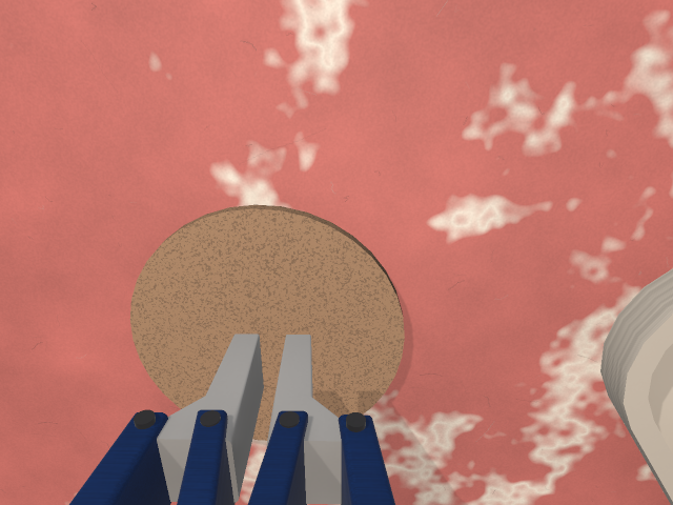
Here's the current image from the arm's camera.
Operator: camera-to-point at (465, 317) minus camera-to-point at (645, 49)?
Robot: 37 millimetres
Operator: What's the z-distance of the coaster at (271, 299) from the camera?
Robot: 167 millimetres
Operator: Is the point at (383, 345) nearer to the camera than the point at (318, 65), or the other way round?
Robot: the point at (318, 65)
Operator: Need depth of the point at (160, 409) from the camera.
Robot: 194 millimetres
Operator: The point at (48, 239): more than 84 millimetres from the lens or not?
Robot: yes
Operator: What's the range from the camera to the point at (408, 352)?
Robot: 179 millimetres
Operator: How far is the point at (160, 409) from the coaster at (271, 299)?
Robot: 72 millimetres
